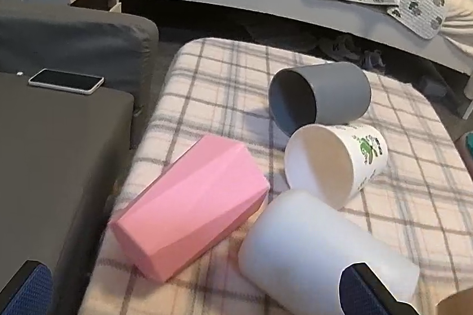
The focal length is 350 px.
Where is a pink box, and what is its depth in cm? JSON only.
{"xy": [213, 188], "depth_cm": 21.5}
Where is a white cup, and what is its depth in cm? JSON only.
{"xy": [329, 163], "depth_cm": 25.4}
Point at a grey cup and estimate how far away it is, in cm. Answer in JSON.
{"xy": [329, 94], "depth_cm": 31.1}
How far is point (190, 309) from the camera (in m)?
0.213
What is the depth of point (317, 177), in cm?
26.7
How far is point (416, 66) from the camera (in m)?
1.593
